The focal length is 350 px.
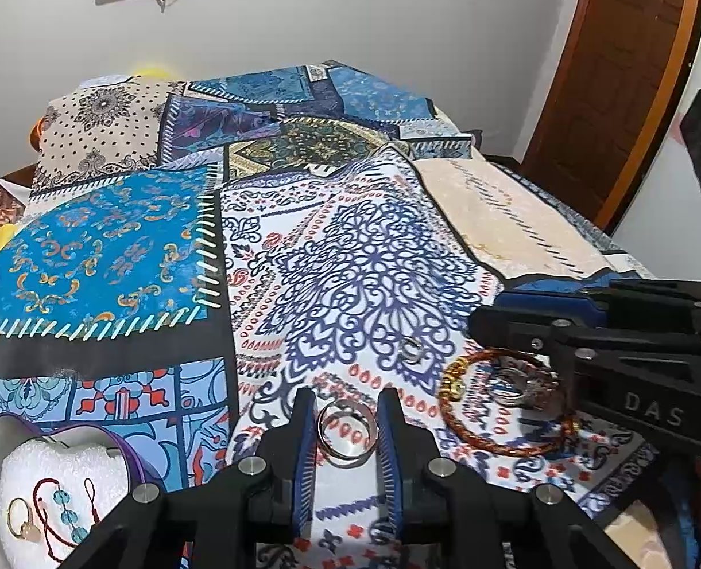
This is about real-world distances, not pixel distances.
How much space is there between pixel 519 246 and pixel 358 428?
0.204 metres

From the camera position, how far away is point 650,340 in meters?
0.086

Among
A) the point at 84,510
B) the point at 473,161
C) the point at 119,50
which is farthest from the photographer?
the point at 119,50

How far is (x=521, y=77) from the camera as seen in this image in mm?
1620

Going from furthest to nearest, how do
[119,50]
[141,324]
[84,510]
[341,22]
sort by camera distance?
[341,22]
[119,50]
[141,324]
[84,510]

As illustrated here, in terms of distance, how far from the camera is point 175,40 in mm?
957

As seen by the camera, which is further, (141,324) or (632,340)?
(141,324)

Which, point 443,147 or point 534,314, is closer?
point 534,314

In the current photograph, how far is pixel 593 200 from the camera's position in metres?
1.486

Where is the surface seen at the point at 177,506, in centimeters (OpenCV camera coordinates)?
(-3.8, 4.8, 5.9)

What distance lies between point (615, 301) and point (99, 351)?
0.904ft

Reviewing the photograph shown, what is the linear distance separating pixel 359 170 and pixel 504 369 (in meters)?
0.193

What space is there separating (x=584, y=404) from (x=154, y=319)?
214mm

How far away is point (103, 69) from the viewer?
2.913 ft

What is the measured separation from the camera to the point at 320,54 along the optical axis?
48.56 inches

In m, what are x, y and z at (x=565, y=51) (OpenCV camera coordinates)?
(1.234, -1.386, 1.432)

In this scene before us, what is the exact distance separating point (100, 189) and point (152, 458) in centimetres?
28.1

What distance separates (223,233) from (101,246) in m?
0.097

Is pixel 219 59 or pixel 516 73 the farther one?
pixel 516 73

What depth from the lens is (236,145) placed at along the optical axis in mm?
398

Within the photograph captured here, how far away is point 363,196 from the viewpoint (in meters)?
0.234

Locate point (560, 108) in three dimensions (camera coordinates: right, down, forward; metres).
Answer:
(1.209, -1.051, 1.598)

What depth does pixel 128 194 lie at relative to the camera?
289 mm
